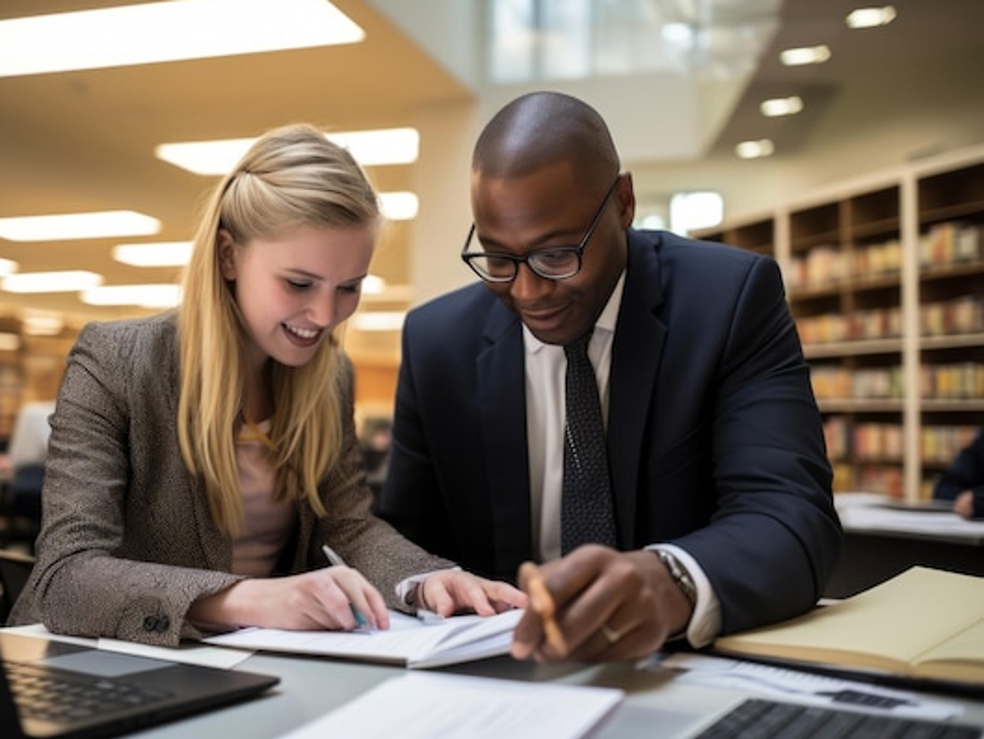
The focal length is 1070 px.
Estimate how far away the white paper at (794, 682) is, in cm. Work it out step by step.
Edges: (658, 661), (963, 715)
Real size ≈ 29.5 cm
Size in pixels = √((963 - 658)² + (715 - 661)²) = 310 px
Distance from the camera = focal length × real size / size in pixels = 1070 × 29.5 / 310 = 101.8 cm
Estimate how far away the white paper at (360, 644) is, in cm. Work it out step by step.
Edges: (206, 642), (512, 636)
Real size ≈ 32.9 cm
Size in pixels = √((512 - 206)² + (642 - 636)²) = 306 px
Distance from the camera = focal length × real size / size in pixels = 1070 × 32.9 / 306 = 115.0 cm
